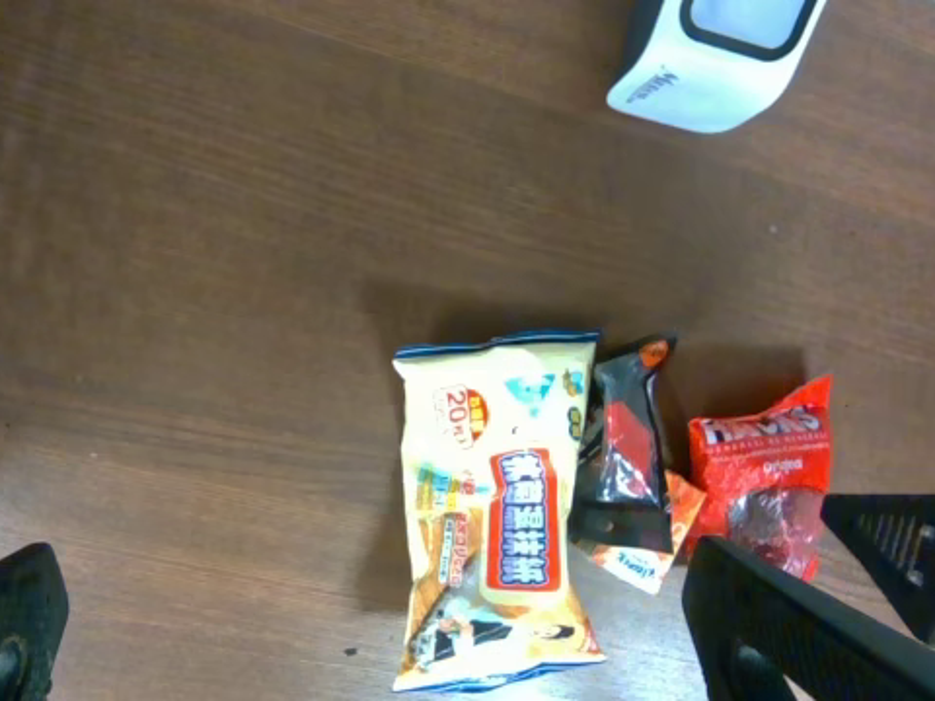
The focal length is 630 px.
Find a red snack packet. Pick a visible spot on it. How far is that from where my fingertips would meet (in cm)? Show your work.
Where the fingertips would meet: pixel (374, 576), depth ~ 9.5 cm
Red snack packet: pixel (760, 454), depth ~ 40.2 cm
Forward = object depth - fingertip depth = 40.2 - 9.5 = 30.7 cm
Right of the fingertips ~ 24.4 cm
Down from the fingertips ~ 3.2 cm
Straight-line distance = sqrt(forward**2 + right**2 + down**2) = sqrt(30.7**2 + 24.4**2 + 3.2**2) = 39.3 cm
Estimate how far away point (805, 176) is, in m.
0.43
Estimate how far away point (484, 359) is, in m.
0.38
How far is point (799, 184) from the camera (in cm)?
43.0
